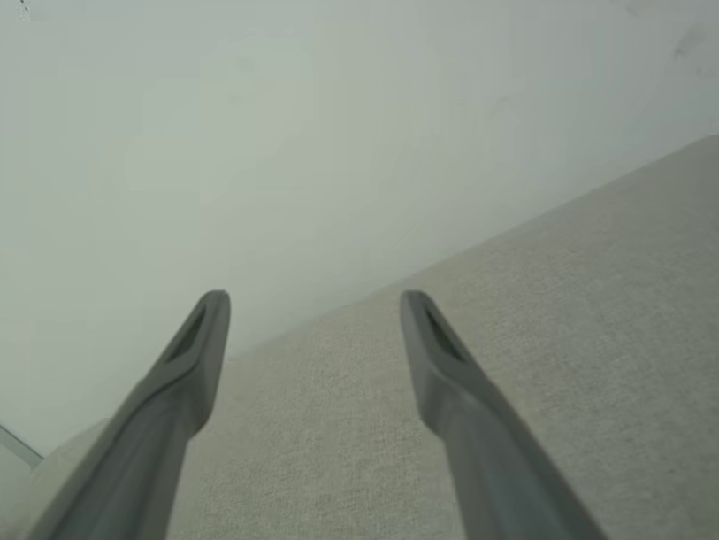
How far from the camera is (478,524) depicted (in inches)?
2.62

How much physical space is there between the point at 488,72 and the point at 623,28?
0.508 ft

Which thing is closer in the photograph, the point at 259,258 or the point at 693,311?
the point at 693,311

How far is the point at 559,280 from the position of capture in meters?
0.34

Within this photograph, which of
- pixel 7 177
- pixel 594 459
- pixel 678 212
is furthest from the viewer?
pixel 7 177

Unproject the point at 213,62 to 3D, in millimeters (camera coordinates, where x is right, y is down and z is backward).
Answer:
(-193, -276, -556)

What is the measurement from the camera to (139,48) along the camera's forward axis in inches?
21.58

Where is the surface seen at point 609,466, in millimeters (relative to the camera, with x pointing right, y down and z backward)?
(120, 95, -216)

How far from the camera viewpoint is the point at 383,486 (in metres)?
0.27

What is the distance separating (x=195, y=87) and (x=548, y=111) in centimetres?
46.5

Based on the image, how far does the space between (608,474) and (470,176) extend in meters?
0.46

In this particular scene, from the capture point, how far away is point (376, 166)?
0.61 metres

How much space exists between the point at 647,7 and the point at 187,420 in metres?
0.66

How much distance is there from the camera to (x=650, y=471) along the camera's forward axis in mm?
206

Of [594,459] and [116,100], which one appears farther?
[116,100]

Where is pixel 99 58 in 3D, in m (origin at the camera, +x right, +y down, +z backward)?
(-0.357, -0.292, -0.554)

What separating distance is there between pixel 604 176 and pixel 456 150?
0.20 metres

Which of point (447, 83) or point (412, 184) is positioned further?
point (412, 184)

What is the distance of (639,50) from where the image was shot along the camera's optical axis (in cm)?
53.8

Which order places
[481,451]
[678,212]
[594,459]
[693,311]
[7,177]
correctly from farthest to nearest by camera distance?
[7,177] → [678,212] → [693,311] → [594,459] → [481,451]

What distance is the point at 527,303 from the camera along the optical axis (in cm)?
33.7

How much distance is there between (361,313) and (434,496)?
0.775ft

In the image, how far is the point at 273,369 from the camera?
45.6 cm
